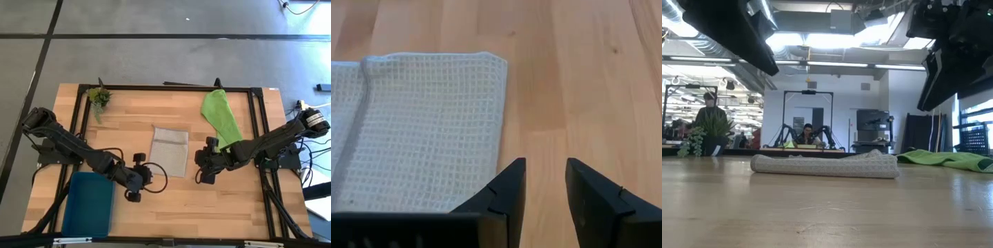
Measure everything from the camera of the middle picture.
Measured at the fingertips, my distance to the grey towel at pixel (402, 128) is 20.2 cm.
